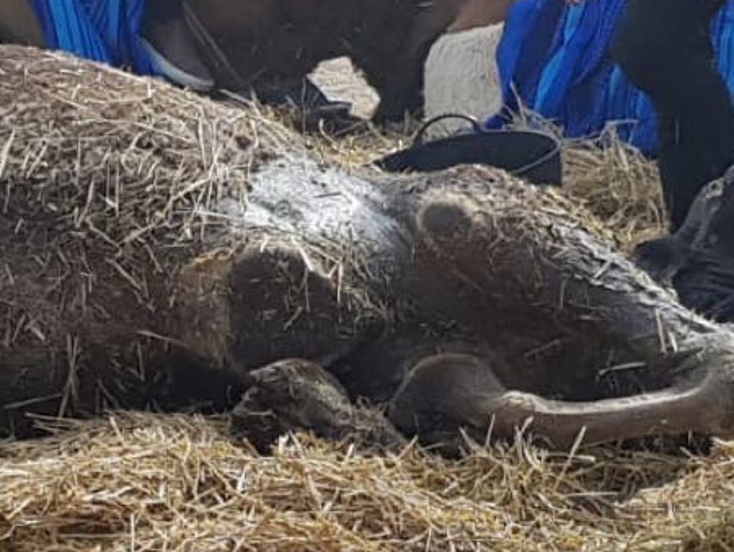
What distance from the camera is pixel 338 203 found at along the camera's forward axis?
14.1 ft

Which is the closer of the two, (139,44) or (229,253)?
(229,253)

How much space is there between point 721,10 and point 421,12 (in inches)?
71.6

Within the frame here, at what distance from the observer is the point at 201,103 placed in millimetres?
4524

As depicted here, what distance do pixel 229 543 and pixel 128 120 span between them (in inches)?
45.3

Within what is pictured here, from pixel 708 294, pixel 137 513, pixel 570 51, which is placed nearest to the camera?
pixel 137 513

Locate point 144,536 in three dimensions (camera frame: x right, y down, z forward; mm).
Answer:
(-388, 455, 3568)

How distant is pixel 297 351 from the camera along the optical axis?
4.09 m

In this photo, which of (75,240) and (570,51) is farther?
(570,51)

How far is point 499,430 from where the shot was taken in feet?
13.1

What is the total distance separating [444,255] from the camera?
4159 millimetres

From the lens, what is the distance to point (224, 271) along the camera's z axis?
4.06 metres

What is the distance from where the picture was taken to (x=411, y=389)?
410 cm

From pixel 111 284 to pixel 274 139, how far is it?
1.90 ft

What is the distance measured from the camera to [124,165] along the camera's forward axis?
4.22m

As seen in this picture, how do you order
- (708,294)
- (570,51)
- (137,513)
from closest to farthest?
(137,513) → (708,294) → (570,51)

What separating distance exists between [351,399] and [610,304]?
55 cm

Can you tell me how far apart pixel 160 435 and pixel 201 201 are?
53cm

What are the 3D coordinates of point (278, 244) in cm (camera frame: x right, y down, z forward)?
(-18, -6, 409)

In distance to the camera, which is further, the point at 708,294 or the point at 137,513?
the point at 708,294

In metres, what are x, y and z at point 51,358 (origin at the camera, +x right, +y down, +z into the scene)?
(-0.63, 0.17, 4.11)

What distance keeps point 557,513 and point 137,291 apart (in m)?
0.94

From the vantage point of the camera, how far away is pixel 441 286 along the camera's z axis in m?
4.20
